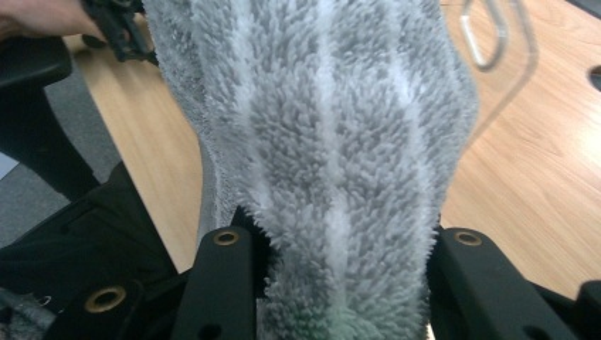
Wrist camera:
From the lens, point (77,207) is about 17.0 inches away.
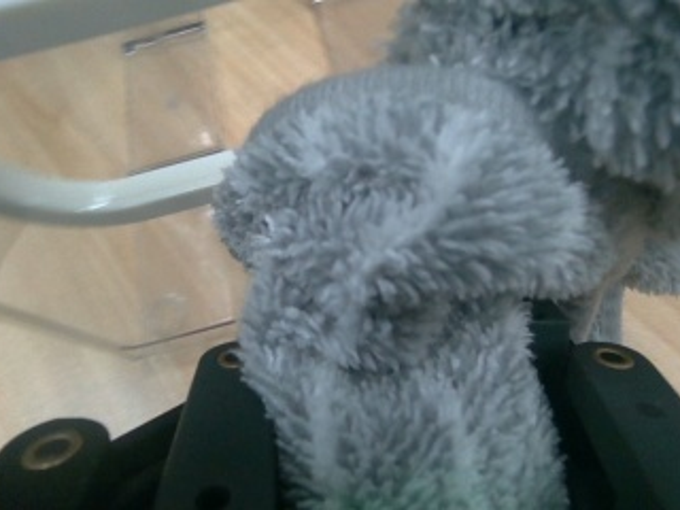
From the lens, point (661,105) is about 2.3 inches away.
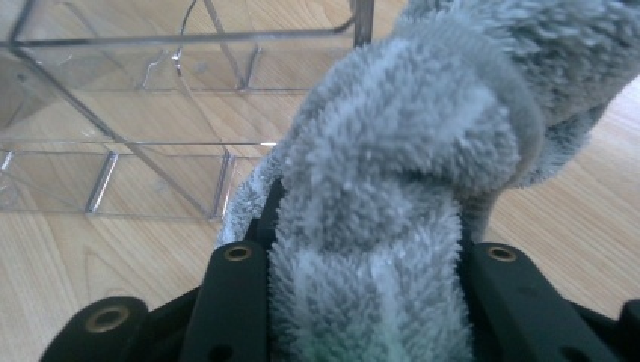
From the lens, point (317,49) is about 9.5 inches away.
